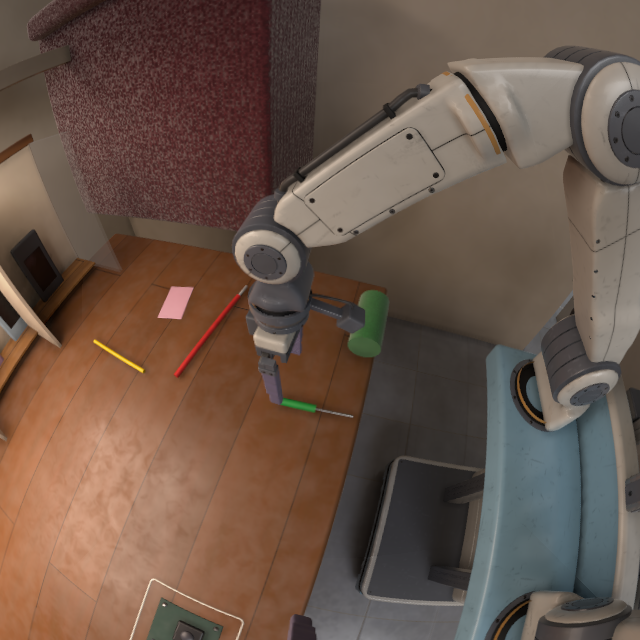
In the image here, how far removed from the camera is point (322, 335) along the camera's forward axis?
0.695 metres

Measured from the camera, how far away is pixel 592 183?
0.138m

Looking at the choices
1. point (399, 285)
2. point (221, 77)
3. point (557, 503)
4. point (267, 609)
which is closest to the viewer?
point (557, 503)

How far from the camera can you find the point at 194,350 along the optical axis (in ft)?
2.084

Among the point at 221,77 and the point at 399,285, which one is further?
the point at 399,285

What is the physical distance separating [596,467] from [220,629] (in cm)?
65.0

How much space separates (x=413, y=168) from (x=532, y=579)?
0.477 metres

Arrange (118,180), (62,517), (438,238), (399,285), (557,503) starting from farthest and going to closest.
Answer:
(399,285)
(438,238)
(118,180)
(62,517)
(557,503)

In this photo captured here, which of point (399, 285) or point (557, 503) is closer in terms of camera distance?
point (557, 503)

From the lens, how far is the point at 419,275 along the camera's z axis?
1.443 meters

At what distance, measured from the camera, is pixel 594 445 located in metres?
0.303

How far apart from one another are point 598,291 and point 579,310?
0.265ft

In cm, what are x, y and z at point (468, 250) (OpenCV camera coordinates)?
(67.6, -31.7, 124.6)

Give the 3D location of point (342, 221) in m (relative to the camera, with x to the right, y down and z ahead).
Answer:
(0.016, -0.072, 0.212)

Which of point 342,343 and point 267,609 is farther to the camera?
point 342,343

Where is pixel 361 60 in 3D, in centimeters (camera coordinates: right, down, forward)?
(14.4, -89.9, 77.5)

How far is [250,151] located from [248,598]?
0.932 metres

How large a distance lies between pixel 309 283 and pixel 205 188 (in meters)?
0.655

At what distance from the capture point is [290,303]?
0.952ft

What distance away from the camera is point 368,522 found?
103.7cm

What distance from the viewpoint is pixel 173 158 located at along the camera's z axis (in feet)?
2.324

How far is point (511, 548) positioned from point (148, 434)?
0.645 meters

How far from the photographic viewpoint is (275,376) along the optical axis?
0.352 metres
